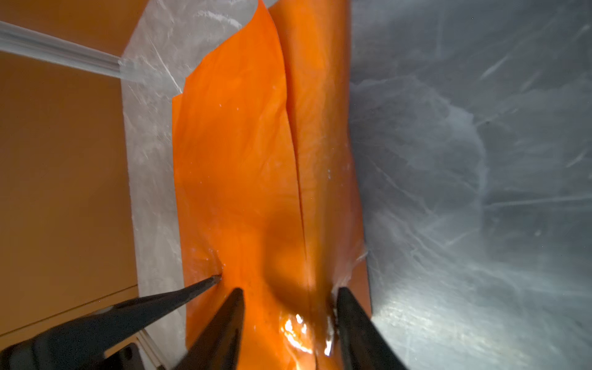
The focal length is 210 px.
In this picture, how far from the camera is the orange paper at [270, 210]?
10.6 cm
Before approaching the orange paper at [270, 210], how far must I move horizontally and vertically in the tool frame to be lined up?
left by 1.1 cm, up by 2.8 cm
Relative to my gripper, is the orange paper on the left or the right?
left
